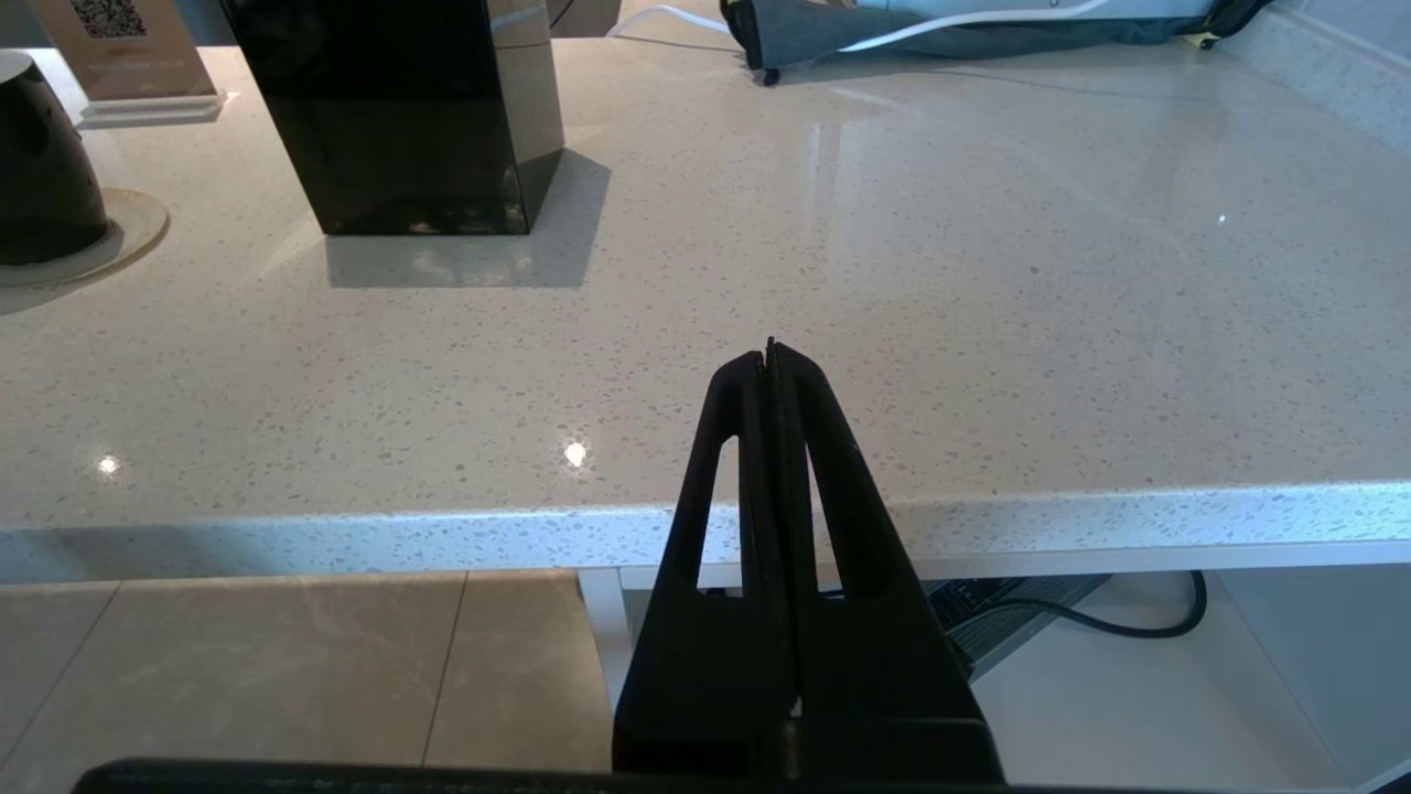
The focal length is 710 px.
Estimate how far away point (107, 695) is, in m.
1.026
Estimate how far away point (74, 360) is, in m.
0.337
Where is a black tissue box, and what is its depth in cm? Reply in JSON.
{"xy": [409, 86], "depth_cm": 34.9}
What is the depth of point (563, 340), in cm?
33.4
